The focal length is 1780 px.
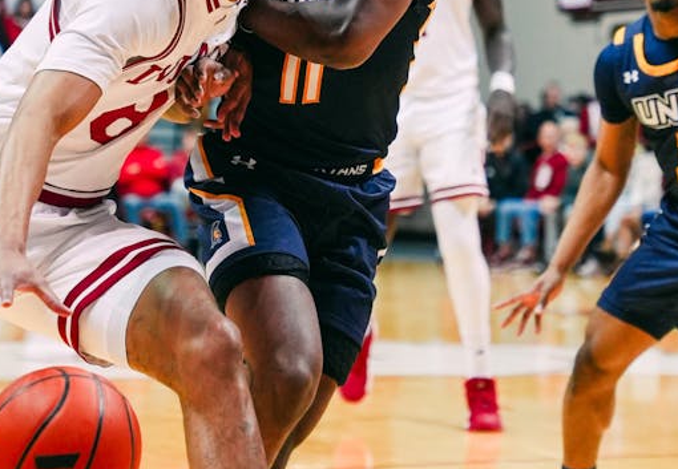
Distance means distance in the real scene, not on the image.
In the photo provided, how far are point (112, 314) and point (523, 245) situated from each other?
15.7 m

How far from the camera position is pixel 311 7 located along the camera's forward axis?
431 cm

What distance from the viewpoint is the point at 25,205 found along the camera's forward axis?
3690 mm

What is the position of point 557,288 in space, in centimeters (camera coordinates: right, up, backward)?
(73, -18, -597)

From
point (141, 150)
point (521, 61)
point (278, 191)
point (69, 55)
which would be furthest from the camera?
point (521, 61)

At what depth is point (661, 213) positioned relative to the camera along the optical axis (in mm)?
6109

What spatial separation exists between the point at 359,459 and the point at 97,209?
310 centimetres

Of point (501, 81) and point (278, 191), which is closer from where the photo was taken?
point (278, 191)

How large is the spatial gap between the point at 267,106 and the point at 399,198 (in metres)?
4.16

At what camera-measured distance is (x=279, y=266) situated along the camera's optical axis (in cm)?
444

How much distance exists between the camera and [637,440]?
7.93 m

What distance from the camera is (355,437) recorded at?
787 centimetres

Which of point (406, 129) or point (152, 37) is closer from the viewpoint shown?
point (152, 37)

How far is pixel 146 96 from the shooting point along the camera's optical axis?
13.9ft

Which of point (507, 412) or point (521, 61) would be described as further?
point (521, 61)

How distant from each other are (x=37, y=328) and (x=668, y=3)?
261 cm

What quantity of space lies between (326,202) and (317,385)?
56 centimetres

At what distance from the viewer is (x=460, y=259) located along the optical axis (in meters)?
8.35

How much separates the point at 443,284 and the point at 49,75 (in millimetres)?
13603

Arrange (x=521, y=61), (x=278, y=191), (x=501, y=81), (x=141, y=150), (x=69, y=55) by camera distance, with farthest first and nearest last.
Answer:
(x=521, y=61), (x=141, y=150), (x=501, y=81), (x=278, y=191), (x=69, y=55)

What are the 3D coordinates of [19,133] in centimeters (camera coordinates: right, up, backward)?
(-67, 21, -375)

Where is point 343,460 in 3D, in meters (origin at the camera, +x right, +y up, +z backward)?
(0.02, -0.91, -7.25)

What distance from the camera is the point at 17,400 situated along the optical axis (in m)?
4.28
